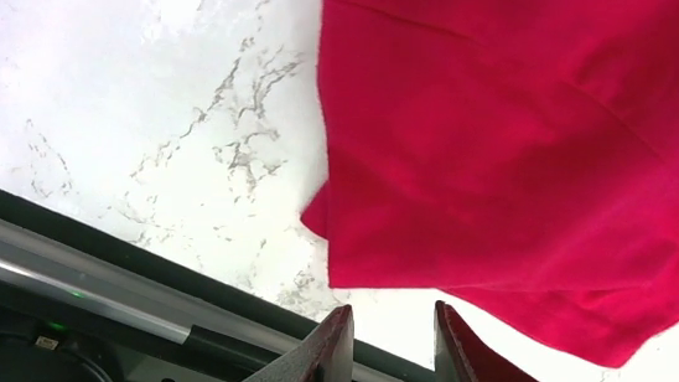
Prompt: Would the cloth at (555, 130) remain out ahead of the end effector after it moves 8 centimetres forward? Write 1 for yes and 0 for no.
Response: 0

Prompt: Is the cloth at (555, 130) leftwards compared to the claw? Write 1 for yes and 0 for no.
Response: 0

